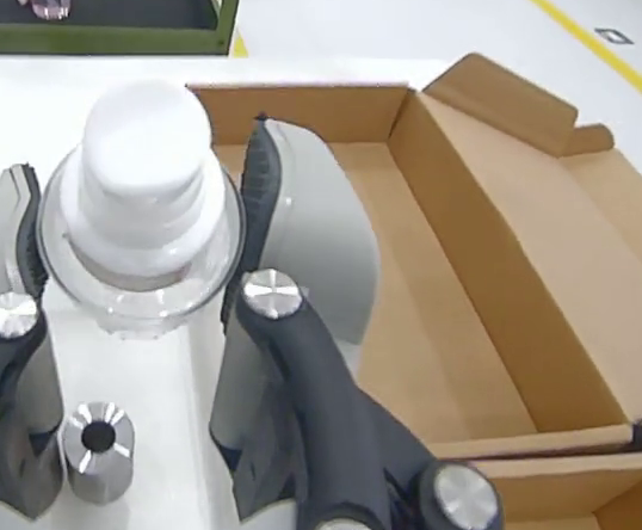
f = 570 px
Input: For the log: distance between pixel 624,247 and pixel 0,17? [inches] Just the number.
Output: 38.8
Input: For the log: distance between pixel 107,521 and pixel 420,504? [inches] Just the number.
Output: 11.9
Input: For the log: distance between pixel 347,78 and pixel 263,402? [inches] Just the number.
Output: 23.2
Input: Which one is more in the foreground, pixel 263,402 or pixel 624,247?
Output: pixel 263,402
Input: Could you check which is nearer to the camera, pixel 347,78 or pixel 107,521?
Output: pixel 107,521
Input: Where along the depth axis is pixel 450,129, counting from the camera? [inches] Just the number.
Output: 20.4
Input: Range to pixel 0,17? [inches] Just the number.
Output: 34.9
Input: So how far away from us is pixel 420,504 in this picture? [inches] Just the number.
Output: 3.1
